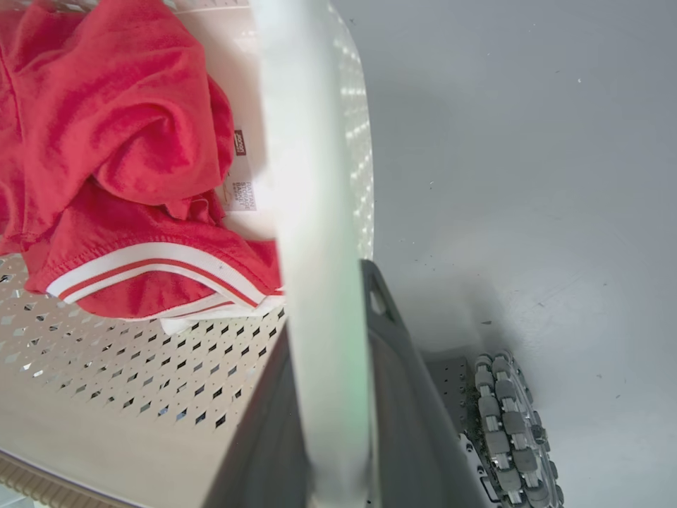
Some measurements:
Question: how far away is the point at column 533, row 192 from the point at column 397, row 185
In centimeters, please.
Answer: 16.5

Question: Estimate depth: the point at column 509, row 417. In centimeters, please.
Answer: 38.9

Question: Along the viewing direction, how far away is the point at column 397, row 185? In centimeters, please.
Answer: 46.5

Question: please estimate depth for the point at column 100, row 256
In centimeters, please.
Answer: 19.4

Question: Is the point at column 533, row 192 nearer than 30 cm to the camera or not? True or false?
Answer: False

